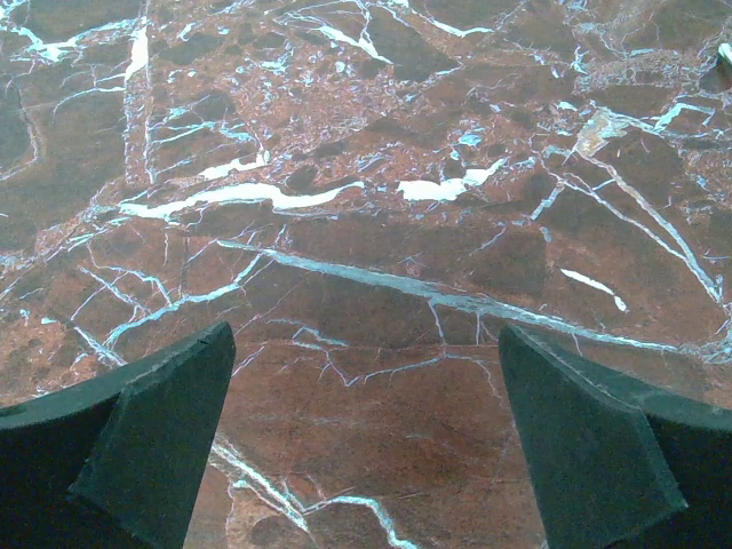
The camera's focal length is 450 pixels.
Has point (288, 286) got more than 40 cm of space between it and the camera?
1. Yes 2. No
2.
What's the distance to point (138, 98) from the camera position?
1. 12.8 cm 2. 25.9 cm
2.
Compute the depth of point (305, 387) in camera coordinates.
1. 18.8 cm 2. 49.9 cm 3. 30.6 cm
1.
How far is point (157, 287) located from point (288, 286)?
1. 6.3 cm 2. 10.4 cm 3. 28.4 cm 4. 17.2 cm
1.
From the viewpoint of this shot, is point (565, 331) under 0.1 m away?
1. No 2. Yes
1.
